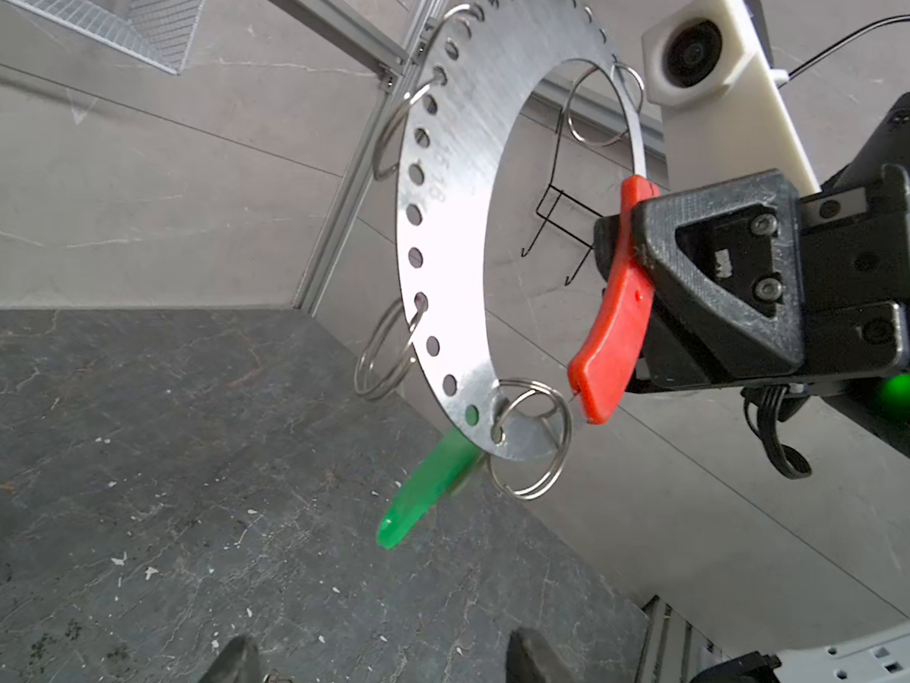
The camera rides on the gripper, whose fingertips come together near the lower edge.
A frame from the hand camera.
Query: Does the robot need to move its hand up or down, as its camera sees things, to point at the red segment?
Result: up
Query: Need depth of the red segment from the camera. In centimeters, please.
Result: approx. 13.1 centimeters
Query: Give the lateral move that would center the gripper on the red segment. In centimeters, please.
Result: right 5.7 centimeters
